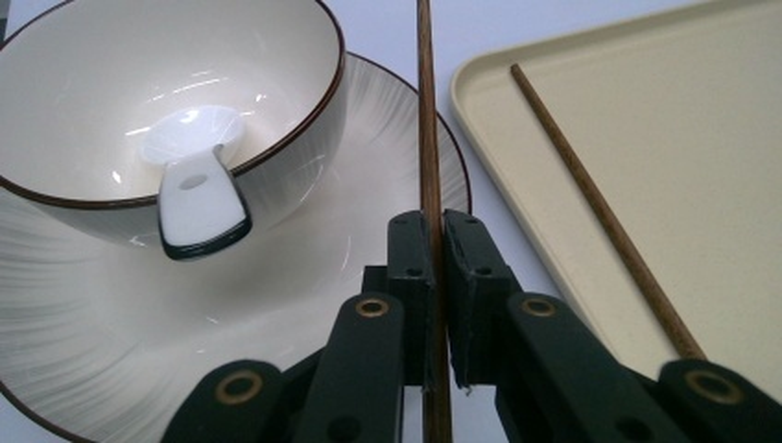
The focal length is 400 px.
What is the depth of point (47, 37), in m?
0.139
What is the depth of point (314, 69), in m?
0.156
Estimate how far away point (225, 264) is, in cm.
16.4
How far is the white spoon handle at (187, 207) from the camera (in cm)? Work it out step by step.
Real size ≈ 1.6 cm
Edges: (160, 217), (238, 191)
Size in pixels = √((238 − 160)² + (217 − 191)²) = 82 px
Depth = focal length × real size ÷ size in pixels = 400 × 1.6 ÷ 82 = 7.8 cm
